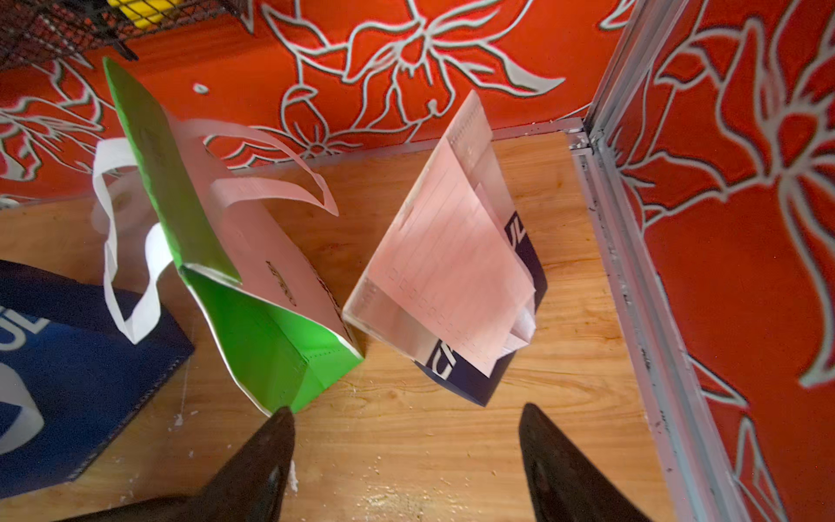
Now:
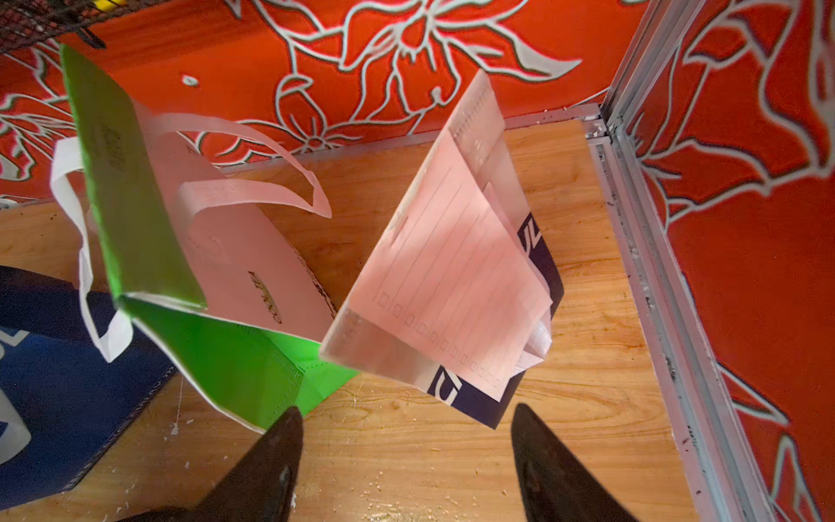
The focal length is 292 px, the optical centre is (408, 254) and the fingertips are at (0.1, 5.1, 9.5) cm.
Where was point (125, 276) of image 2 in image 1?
[183, 250]
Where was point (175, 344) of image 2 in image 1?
[213, 314]
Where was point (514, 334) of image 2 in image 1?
[501, 317]
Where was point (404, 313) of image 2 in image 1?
[409, 287]
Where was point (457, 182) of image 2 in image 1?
[453, 180]
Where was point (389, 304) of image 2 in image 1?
[397, 278]
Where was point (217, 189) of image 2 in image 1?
[244, 185]
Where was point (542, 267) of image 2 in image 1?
[526, 260]
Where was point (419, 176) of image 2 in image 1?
[423, 174]
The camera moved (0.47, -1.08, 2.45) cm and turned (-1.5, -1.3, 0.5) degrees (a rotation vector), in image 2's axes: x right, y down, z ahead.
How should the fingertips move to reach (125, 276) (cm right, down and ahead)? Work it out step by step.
Match in image 1: (183, 250)
Lens distortion: small
With the camera's turn undone = (183, 250) rotated by (1.5, 1.3, -0.5) degrees = (193, 244)
Parallax in x = 193 - 125 = 68 px
Pixels from centre = 193 - 408 = -215 px
Depth = (focal length · move right - pixels from centre · move ahead) / parallax = (292 · 0.47 - (-215) · 2.45) / 68 = (137.24 - (-526.75)) / 68 = 663.99 / 68 = 9.8 cm
Right of the camera = (x - centre x) · depth / focal length = (125 - 408) · 9.8 / 292 = -9.5 cm
Down from the camera = (y - centre y) · depth / focal length = (276 - 254) · 9.8 / 292 = 0.7 cm
Offset = (right, down, depth) - fingertips = (-9.5, 0.7, 9.8) - (0.1, 5.1, 9.5) = (-9.6, -4.4, 0.3) cm
Between the fingers? no
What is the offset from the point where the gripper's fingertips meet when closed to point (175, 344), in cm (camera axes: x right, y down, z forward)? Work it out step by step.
Match in image 1: (213, 314)
Lens distortion: small
With the camera's turn undone = (213, 314) rotated by (1.5, 1.3, -0.5) degrees = (224, 307)
Parallax in x = 224 - 175 = 49 px
Pixels from centre = 224 - 408 = -184 px
Depth = (focal length · move right - pixels from centre · move ahead) / parallax = (292 · 0.47 - (-184) · 2.45) / 49 = (137.24 - (-450.8)) / 49 = 588.04 / 49 = 12.0 cm
Right of the camera ≈ -9.6 cm
Down from the camera ≈ 3.5 cm
Offset = (right, down, depth) - fingertips = (-9.6, 3.5, 12.0) - (0.1, 5.1, 9.5) = (-9.7, -1.6, 2.5) cm
Between the fingers? no
